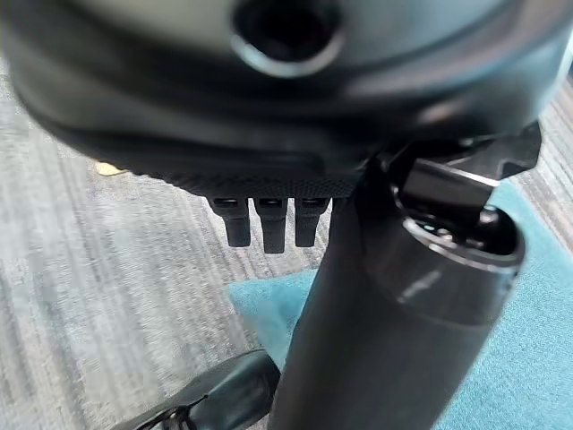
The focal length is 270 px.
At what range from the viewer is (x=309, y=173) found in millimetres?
67

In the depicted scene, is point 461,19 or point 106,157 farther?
point 106,157

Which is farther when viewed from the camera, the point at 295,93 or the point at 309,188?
the point at 309,188

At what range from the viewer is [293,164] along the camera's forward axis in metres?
0.062

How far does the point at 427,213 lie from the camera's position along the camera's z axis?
61 millimetres

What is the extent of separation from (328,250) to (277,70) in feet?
0.155

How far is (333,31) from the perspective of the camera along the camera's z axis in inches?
1.65

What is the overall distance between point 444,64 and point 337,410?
0.082 m

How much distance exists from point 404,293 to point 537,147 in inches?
1.92

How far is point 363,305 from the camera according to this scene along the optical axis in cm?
6.1

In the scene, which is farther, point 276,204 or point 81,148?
point 276,204

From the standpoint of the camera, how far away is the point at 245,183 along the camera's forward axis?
0.259 ft

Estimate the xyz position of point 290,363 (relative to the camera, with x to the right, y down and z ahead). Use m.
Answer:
(-0.003, 0.045, 0.089)

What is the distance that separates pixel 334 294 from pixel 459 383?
1.47 inches

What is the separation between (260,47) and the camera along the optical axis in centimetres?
4.4

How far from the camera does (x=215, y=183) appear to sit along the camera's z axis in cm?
7.8

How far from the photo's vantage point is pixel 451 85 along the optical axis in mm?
46

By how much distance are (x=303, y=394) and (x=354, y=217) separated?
5.5 centimetres

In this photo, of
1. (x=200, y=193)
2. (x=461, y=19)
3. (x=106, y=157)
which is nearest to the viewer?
(x=461, y=19)

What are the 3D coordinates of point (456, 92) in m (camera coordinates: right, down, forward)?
(0.027, -0.023, 0.047)

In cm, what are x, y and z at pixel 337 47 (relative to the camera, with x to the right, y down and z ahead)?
(0.6, -2.8, 4.3)

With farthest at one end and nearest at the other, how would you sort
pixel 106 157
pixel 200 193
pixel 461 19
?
pixel 200 193 → pixel 106 157 → pixel 461 19
